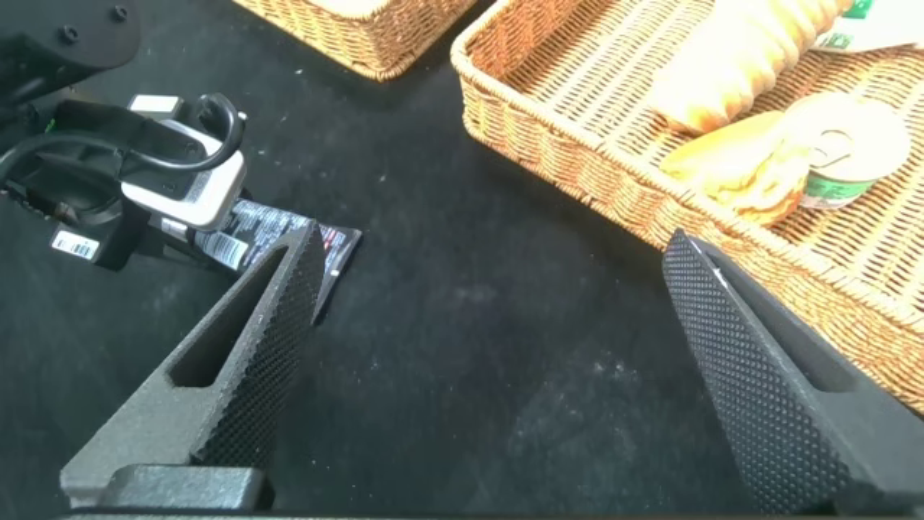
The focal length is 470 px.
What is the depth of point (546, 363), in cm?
29.1
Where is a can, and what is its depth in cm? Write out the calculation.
Pixel: (848, 127)
Edge pixels: (838, 92), (860, 194)
Size in pixels = √((860 - 838)² + (194 - 92)²) = 104 px
Real size ≈ 6.4 cm
Distance from the camera = focal length · real size / size in pixels = 470 · 6.4 / 104 = 28.9 cm
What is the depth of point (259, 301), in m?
0.10
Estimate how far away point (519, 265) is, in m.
0.32
